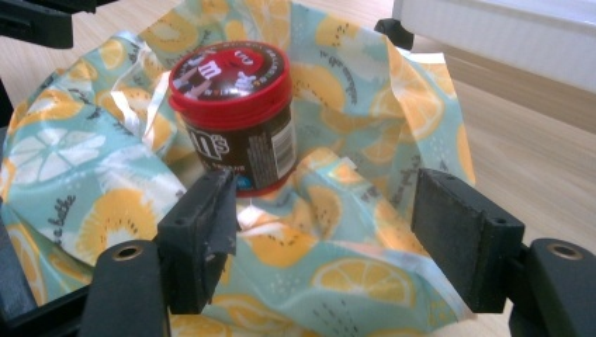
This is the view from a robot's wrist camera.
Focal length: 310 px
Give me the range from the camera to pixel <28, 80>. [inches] approx. 12.5 inches
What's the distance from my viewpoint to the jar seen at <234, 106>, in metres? approx. 0.142 metres
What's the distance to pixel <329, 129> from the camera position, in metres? approx. 0.188 metres
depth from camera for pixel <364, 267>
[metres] approx. 0.114 metres
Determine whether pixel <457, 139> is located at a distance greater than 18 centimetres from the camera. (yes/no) no
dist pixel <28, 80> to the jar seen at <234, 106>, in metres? approx. 0.312 metres
